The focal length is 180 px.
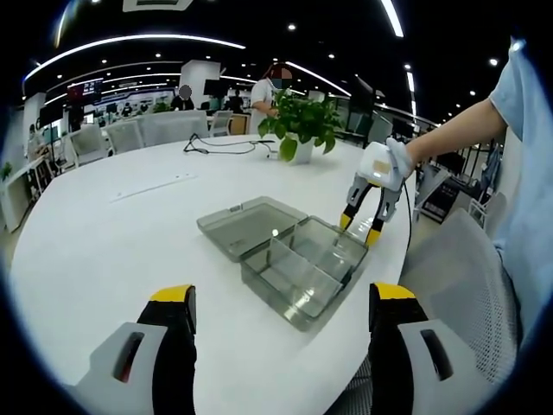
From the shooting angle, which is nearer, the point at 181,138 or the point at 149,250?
the point at 149,250

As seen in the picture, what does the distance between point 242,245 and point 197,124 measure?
1111 mm

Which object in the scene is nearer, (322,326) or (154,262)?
(322,326)

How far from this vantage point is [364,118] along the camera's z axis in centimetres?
173.2

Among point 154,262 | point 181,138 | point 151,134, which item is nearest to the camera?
point 154,262

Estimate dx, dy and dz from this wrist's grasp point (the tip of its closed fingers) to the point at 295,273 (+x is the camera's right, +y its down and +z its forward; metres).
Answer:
(0.017, 0.039, 0.136)

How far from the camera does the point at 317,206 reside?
17.55 inches

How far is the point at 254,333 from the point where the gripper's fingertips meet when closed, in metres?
0.101

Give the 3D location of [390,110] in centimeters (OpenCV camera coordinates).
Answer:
(327.6, -286.4, 415.5)

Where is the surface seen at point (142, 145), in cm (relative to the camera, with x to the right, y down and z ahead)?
(-122.7, -53.7, 120.1)

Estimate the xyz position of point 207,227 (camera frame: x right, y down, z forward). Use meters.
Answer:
(-0.116, 0.034, 0.271)

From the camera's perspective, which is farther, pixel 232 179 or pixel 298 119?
pixel 298 119

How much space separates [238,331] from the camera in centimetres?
16.3

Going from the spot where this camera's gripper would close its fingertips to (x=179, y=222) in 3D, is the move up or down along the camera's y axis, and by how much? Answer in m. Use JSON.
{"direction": "up", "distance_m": 0.028}

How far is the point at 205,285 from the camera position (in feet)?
0.683

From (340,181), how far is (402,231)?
0.306 meters

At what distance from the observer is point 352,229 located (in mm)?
375

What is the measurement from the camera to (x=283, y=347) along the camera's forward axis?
0.154 meters

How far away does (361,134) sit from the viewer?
182.6 centimetres

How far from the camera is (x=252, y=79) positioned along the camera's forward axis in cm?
445.1

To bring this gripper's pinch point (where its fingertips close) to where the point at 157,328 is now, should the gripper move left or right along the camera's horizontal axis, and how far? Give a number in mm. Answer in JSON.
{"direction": "left", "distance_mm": 59}

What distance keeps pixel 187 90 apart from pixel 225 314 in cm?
412.2

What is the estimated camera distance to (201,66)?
3.762 m

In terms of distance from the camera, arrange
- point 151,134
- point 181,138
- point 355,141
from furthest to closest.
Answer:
point 355,141
point 181,138
point 151,134

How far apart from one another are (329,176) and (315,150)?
46.1 cm

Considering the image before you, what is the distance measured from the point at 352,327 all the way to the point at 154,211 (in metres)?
0.414

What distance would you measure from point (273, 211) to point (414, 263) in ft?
1.017
